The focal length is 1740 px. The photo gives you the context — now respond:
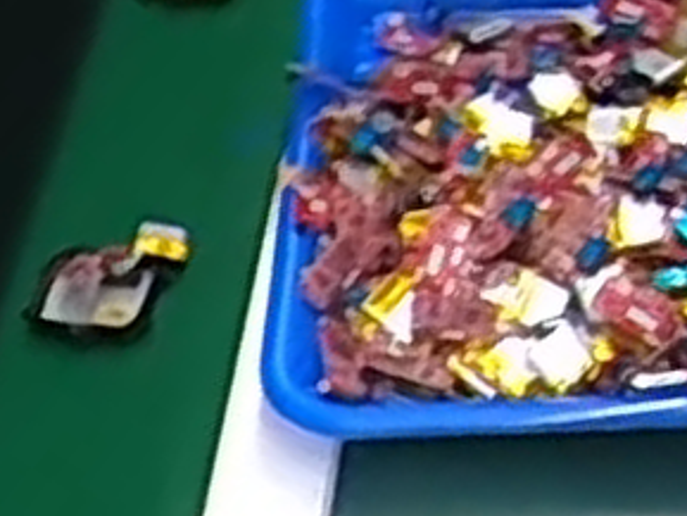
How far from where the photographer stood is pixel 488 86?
68.0 centimetres

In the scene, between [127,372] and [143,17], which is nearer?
[127,372]

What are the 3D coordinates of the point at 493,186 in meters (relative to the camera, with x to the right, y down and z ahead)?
(0.053, -0.025, 0.618)

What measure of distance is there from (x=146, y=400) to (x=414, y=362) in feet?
0.347

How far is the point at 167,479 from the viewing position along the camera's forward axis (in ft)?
2.043

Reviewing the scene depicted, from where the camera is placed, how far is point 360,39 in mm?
715

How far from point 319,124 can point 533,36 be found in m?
0.109

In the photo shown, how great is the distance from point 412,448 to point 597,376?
0.066 metres

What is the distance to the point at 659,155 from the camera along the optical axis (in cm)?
62.8

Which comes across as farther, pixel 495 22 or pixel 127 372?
pixel 495 22

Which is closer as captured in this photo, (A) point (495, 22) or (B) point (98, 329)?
(B) point (98, 329)

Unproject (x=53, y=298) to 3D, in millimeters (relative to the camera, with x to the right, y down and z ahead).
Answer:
(-104, 15, 641)

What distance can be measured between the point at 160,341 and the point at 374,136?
0.348 ft

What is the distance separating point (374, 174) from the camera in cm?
62.4

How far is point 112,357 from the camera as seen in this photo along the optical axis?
0.635 m

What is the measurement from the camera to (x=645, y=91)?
0.657m

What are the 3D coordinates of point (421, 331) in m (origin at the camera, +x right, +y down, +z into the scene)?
(0.026, 0.025, 0.584)

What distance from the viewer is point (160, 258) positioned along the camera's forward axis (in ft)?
2.144

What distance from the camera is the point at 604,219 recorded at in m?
0.599

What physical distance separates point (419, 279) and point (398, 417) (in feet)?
0.171

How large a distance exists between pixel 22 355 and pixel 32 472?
0.042 m
